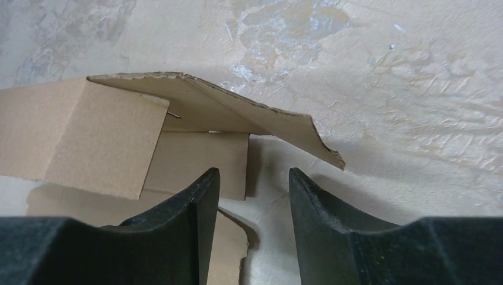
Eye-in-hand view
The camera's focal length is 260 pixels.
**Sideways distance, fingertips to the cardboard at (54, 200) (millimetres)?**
209 mm left

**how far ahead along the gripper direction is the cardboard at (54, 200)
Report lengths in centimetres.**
4.1 cm

